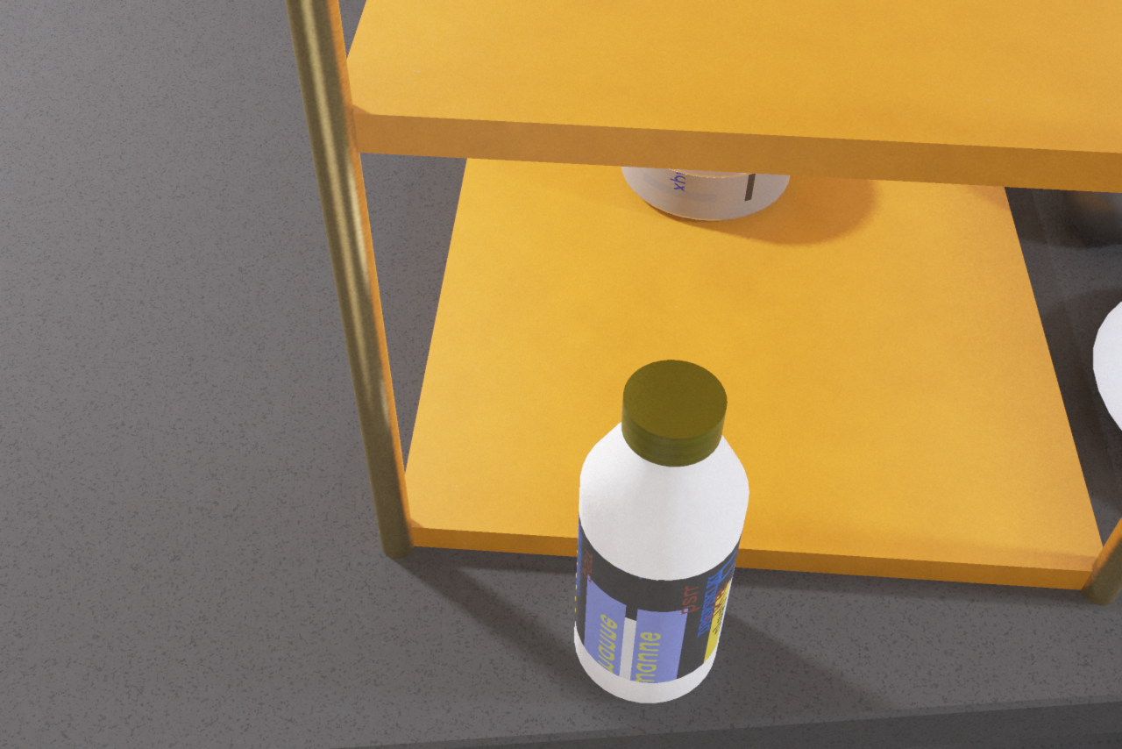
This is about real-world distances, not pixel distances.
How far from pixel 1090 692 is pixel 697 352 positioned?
0.665 feet

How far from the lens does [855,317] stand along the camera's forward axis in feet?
1.78

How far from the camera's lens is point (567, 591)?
0.46 meters

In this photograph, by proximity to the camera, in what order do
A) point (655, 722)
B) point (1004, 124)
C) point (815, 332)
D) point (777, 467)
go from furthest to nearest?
point (815, 332) > point (777, 467) > point (655, 722) > point (1004, 124)

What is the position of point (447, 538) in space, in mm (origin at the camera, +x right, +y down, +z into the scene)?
(-44, 63, 468)

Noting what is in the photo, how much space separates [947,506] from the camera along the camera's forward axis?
473 millimetres

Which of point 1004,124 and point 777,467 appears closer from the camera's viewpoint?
point 1004,124

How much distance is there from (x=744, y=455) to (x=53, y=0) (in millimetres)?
525

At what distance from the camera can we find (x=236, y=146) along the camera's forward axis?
2.106ft

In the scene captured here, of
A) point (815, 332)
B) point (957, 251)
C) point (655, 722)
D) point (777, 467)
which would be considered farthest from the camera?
point (957, 251)

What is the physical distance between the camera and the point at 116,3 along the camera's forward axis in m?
0.73

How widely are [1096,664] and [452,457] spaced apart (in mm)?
254

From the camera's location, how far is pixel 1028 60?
0.34 m

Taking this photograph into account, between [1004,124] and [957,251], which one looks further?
[957,251]

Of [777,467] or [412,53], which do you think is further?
[777,467]

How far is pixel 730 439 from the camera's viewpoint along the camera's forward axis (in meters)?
0.49

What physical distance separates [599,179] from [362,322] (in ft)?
0.85

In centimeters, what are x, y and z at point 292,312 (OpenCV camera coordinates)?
(-12.4, -2.9, 55.9)

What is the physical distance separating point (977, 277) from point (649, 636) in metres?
0.27

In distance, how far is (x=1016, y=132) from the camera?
31.9 cm

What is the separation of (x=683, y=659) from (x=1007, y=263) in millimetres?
274

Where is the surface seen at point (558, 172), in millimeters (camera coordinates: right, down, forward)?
(-1, -102, 609)

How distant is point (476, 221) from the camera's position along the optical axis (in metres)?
0.58
